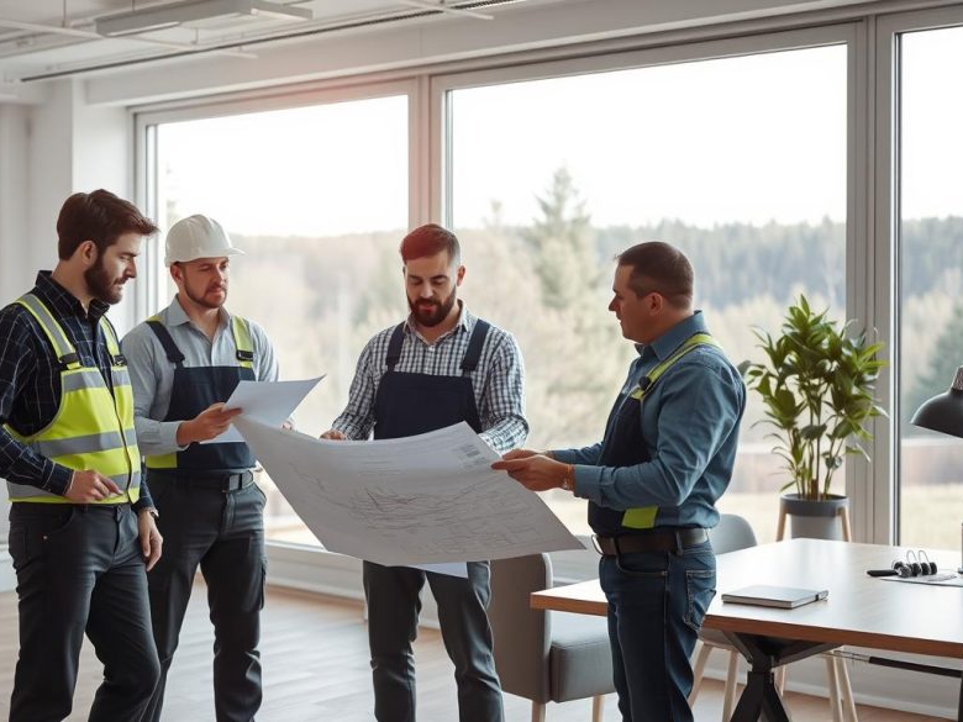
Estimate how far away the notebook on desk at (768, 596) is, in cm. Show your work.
Edge pixels: (724, 592), (824, 600)
True size ≈ 23.6 cm
Size in pixels = √((824 − 724)² + (600 − 592)²) = 100 px
Focal length ≈ 1400 px
Distance = focal length × true size ÷ size in pixels = 1400 × 23.6 ÷ 100 = 330.4 cm
